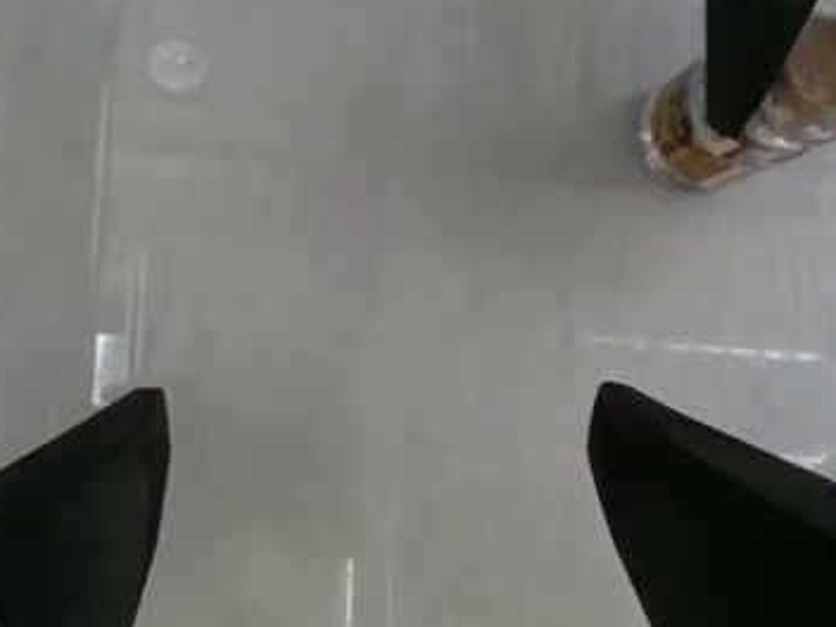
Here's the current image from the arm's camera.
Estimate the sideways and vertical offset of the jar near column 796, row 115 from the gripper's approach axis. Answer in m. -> 0.120 metres to the right, 0.028 metres up
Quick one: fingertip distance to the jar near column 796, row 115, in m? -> 0.171 metres
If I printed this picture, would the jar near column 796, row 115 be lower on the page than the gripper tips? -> no
